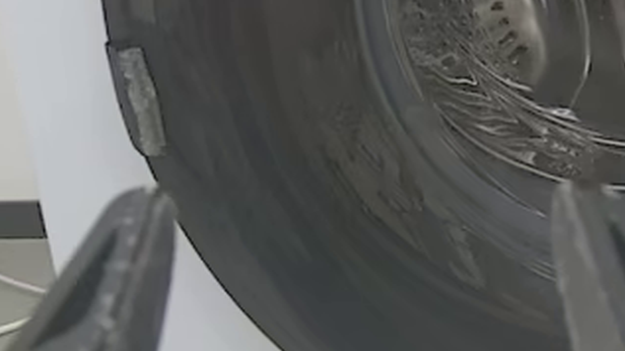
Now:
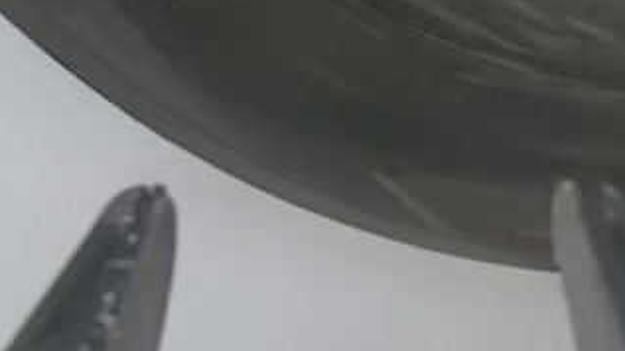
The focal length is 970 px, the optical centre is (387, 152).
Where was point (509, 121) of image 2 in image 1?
out of view
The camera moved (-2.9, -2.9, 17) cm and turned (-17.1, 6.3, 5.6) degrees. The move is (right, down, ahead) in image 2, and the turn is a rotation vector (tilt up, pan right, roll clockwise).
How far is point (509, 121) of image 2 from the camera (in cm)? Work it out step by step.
Match in image 1: out of view, so can't triangulate
Depth ~ 30.4 cm
